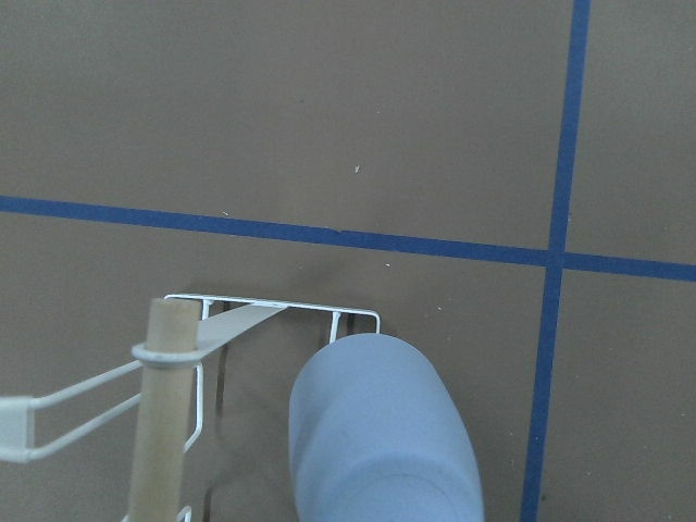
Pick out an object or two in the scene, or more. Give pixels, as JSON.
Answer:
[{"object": "cup", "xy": [381, 436]}]

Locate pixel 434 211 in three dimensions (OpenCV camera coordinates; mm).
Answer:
(53, -32, 312)

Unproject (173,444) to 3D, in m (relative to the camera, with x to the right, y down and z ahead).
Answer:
(-0.049, 0.051, 0.142)

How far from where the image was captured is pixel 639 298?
12.04 inches

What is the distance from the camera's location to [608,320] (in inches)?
12.07

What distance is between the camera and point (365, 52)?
315 mm

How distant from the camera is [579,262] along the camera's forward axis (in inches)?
12.11

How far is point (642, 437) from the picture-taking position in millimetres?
305

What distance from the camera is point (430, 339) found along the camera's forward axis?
31.1cm

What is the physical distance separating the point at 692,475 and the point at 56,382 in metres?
0.40

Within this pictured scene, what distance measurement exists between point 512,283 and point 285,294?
140mm

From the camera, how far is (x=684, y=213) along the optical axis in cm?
30.5

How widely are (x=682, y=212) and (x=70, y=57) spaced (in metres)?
0.40

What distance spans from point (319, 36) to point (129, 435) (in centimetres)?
27.8

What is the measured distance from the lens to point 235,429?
1.034 feet
